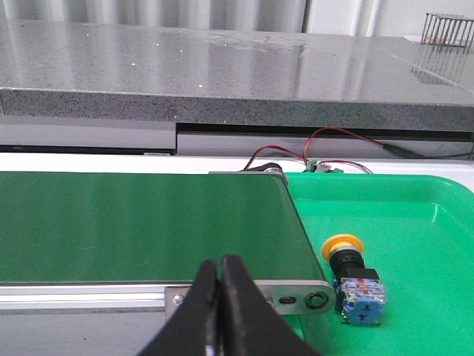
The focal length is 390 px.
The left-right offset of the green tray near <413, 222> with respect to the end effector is 21.6 cm right.
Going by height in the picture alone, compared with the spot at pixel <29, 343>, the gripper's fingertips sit higher.
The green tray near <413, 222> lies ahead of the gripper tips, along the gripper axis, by 30.4 cm.
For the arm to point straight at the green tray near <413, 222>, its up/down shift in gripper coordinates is 12.8 cm down.
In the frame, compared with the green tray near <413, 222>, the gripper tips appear lower.
